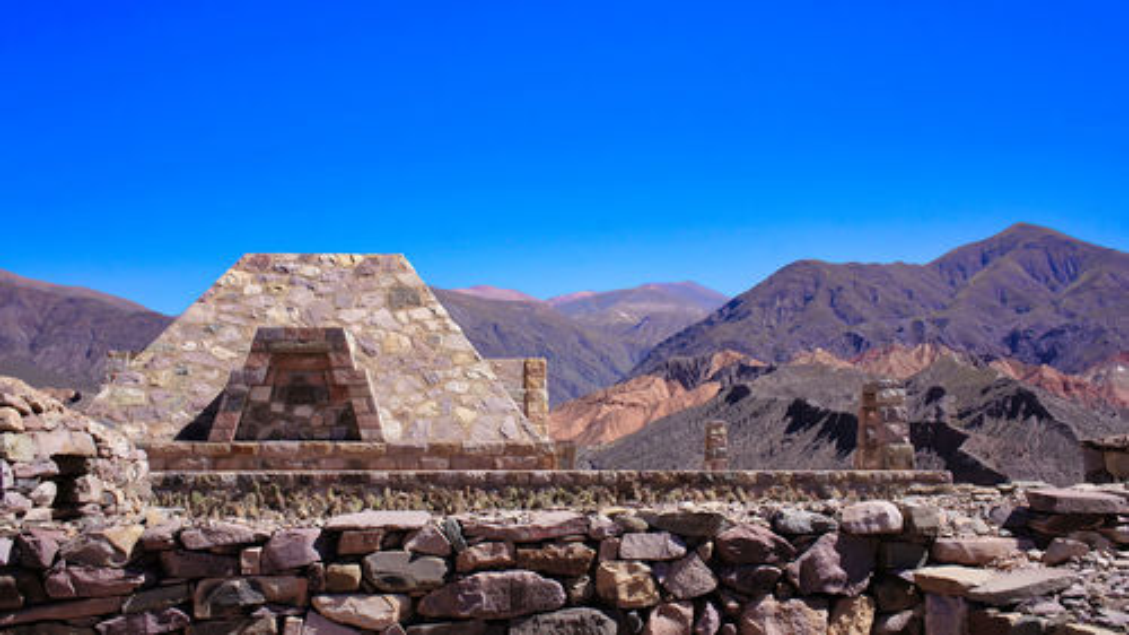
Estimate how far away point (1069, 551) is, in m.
5.348
